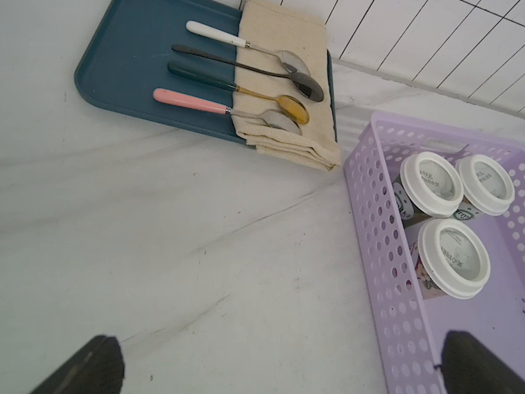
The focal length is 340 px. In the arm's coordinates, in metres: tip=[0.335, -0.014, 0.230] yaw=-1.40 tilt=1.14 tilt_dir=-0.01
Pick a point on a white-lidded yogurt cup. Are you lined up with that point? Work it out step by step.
White-lidded yogurt cup: at (452, 264)
Going straight down, the gripper lands at: (166, 392)
Gap right in the picture ≈ 0.249 m
Gap up in the picture ≈ 0.100 m
Picture right, in the arm's axes = (cos(yaw), sin(yaw)) = (cos(-1.40), sin(-1.40)) = (0.170, -0.985)
Picture up, in the arm's axes = (-sin(yaw), cos(yaw)) = (0.985, 0.170)
Move = gap right × picture right + gap up × picture up = 0.249 × (0.170, -0.985) + 0.100 × (0.985, 0.170) = (0.141, -0.228) m
New position = tip + move = (0.335, -0.014) + (0.141, -0.228) = (0.476, -0.242) m
Distance to move = √(0.141² + (-0.228)²) = 0.268 m
Lined up (within 0.02 m)? 0.268 ≥ 0.02, so no
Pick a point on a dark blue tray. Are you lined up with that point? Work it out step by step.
Dark blue tray: at (121, 70)
Going straight down, the gripper lands at: (166, 392)
Gap right in the picture ≈ -0.103 m
Gap up in the picture ≈ 0.291 m
Picture right, in the arm's axes = (cos(yaw), sin(yaw)) = (cos(-1.40), sin(-1.40)) = (0.170, -0.985)
Picture up, in the arm's axes = (-sin(yaw), cos(yaw)) = (0.985, 0.170)
Move = gap right × picture right + gap up × picture up = -0.103 × (0.170, -0.985) + 0.291 × (0.985, 0.170) = (0.269, 0.151) m
New position = tip + move = (0.335, -0.014) + (0.269, 0.151) = (0.604, 0.137) m
Distance to move = √(0.269² + 0.151²) = 0.308 m
Lined up (within 0.02 m)? 0.308 ≥ 0.02, so no
